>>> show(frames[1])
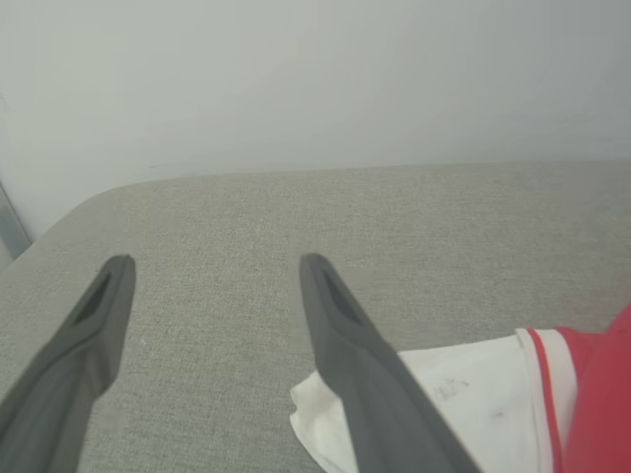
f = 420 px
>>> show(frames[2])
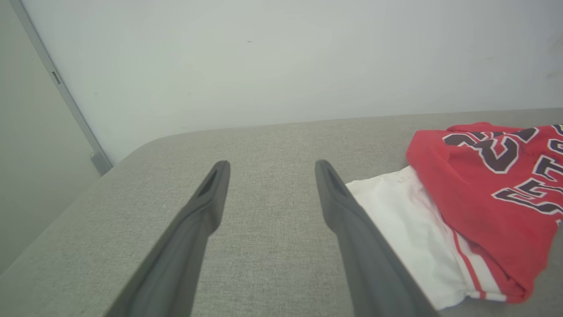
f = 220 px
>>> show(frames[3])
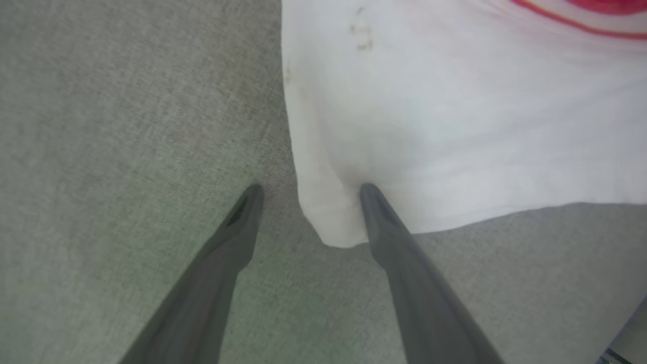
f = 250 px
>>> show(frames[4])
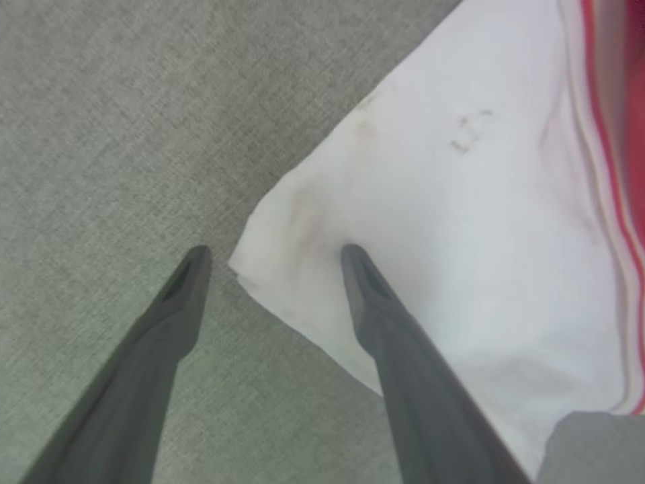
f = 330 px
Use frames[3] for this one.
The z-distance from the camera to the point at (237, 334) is 0.096 m.
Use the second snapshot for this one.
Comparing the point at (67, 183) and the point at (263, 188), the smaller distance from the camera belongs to the point at (263, 188).
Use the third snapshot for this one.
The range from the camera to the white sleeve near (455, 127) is 0.086 m.
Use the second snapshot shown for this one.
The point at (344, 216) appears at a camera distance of 0.075 m.
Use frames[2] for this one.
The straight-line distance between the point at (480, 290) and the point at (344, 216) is 0.174 m.
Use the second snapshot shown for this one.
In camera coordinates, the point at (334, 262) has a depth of 0.197 m.
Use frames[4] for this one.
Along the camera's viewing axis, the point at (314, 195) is 0.106 m out.
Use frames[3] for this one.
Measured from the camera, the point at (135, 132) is 0.080 m away.
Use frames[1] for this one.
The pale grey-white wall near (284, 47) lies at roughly 0.556 m from the camera.
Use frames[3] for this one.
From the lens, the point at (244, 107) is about 0.079 m away.
